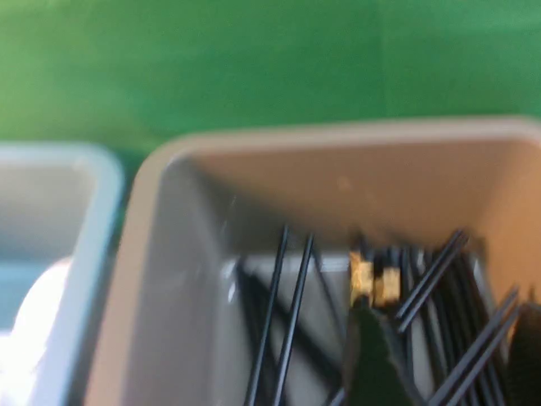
Euclidean the point at (15, 145)–the brown bin located at (285, 169) ... 15.8 centimetres
Euclidean the point at (67, 190)–the point at (491, 298) ... 25.5 centimetres
Euclidean the point at (417, 185)–the point at (525, 382) ... 19.8 centimetres
Euclidean the point at (437, 378)–the point at (51, 135) ... 25.2 centimetres
distance from camera to the brown bin located at (285, 169) ... 29.0 centimetres
the point at (15, 145) z distance from camera ... 29.7 centimetres
